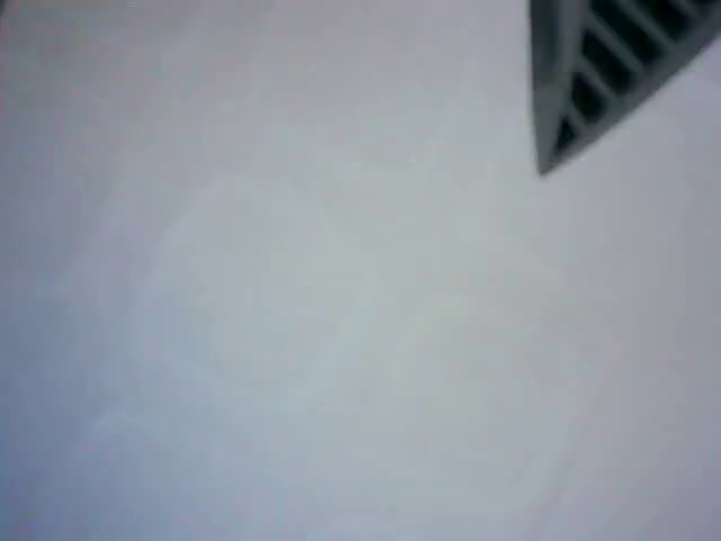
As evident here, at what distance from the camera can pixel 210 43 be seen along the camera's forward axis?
28.8 cm

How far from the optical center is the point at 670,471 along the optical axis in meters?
0.257

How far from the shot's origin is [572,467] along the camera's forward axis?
26.3 cm

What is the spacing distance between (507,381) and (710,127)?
0.189 metres

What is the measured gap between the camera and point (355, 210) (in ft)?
1.026

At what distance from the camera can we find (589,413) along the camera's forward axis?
0.881 ft

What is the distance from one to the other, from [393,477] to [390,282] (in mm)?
107

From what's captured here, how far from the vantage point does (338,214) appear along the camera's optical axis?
1.027 feet

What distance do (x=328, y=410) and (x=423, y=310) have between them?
0.256 feet

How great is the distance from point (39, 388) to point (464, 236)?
10.73 inches

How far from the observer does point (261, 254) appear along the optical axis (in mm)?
313

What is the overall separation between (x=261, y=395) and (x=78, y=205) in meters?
0.149

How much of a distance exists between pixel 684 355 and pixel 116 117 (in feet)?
1.091

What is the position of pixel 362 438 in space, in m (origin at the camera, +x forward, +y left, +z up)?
(0.281, -0.001, -0.093)

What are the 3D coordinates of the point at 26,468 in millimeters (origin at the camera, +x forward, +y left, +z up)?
(302, 198, -117)

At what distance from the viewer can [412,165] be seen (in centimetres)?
31.4

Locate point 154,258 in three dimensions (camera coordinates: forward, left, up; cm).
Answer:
(30.9, 12.4, 0.7)

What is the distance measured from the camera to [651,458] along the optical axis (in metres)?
0.259
